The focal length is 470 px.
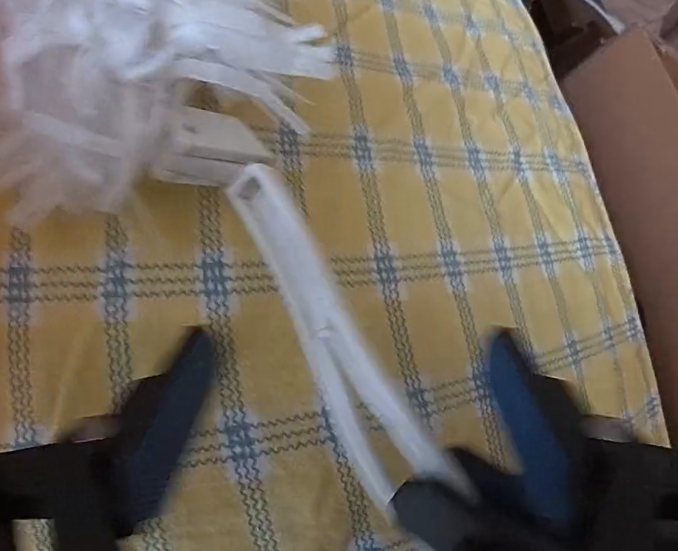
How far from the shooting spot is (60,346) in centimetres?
10.9

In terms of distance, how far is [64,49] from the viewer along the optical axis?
0.289 feet

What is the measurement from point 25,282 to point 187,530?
3.08 inches

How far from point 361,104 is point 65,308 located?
13.1 cm

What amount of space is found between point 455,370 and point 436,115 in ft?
0.360

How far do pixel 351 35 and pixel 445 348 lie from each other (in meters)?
0.138

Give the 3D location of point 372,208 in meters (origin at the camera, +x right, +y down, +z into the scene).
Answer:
(0.012, -0.024, 0.167)

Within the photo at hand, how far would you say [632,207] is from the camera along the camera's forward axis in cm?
25.1

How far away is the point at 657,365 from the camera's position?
0.234 meters

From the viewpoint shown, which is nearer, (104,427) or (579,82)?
(104,427)

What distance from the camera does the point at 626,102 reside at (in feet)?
0.816

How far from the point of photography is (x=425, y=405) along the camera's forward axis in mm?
152

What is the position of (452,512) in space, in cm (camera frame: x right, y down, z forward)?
(2.5, 5.4, 9.5)

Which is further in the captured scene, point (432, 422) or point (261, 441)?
point (432, 422)

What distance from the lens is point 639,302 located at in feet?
0.814

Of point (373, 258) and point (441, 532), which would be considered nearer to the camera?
point (441, 532)

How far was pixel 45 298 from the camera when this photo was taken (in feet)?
0.363

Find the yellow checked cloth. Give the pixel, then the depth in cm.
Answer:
(432,147), 19.0 cm
